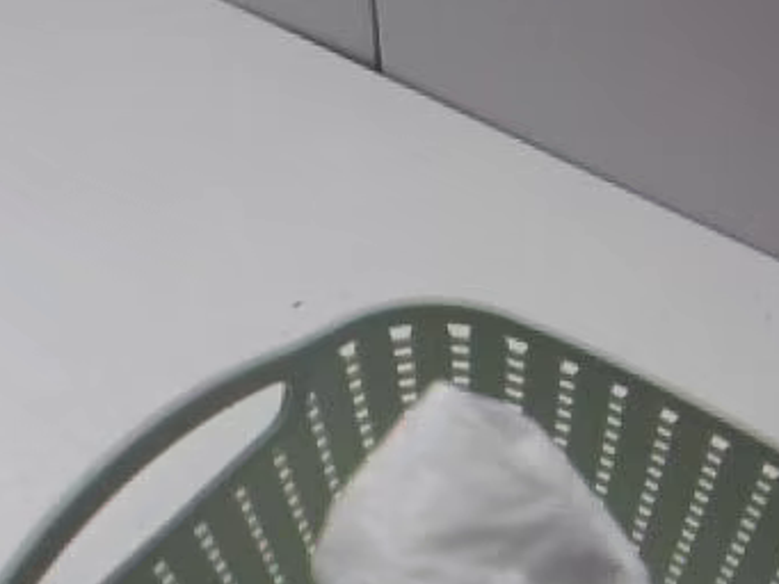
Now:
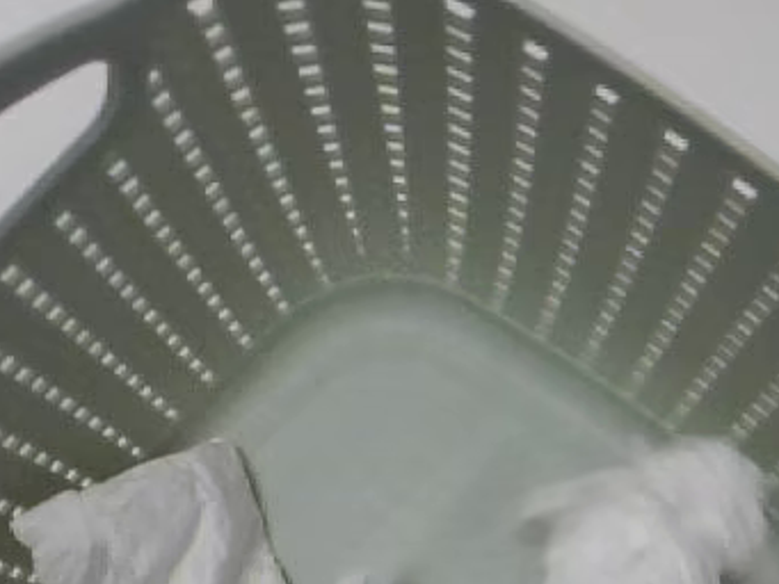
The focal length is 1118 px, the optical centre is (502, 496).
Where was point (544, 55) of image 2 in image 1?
[575, 370]
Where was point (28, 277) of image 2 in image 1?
[210, 534]
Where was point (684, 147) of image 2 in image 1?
[674, 419]
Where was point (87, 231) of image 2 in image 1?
[252, 505]
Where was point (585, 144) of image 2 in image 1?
[606, 432]
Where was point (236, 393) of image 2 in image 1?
out of view
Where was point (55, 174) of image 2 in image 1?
[241, 459]
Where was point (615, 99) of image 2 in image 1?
[625, 393]
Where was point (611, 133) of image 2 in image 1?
[623, 419]
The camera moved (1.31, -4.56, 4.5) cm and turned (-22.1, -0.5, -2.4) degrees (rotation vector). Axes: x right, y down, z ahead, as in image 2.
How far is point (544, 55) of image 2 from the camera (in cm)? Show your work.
Same point in image 1: (575, 370)
Lens distortion: small
With the camera's turn undone = (575, 370) rotated by (22.1, 0.5, 2.4) degrees = (611, -108)
Disparity in y = -108 - 55 = -163 px
Pixels from centre = -108 - 496 = -604 px
Depth = (focal length * move down - pixels from centre * move ahead) / disparity = (1118 * (-4.56) - (-604) * 4.5) / (-163) = (-5098.08 - (-2718)) / (-163) = -2380.08 / (-163) = 14.6 cm
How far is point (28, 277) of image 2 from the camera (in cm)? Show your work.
Same point in image 1: (210, 534)
Lens distortion: small
With the camera's turn undone = (210, 534) rotated by (22.1, 0.5, 2.4) degrees = (209, 73)
Disparity in y = 73 - 277 = -204 px
Pixels from centre = 73 - 496 = -423 px
Depth = (focal length * move down - pixels from centre * move ahead) / disparity = (1118 * (-4.56) - (-423) * 4.5) / (-204) = (-5098.08 - (-1903.5)) / (-204) = -3194.58 / (-204) = 15.7 cm
